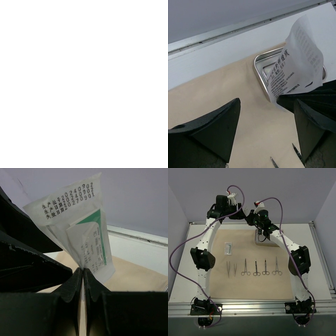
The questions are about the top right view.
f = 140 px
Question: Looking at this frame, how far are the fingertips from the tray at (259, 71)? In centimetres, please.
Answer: ~29.2 cm.

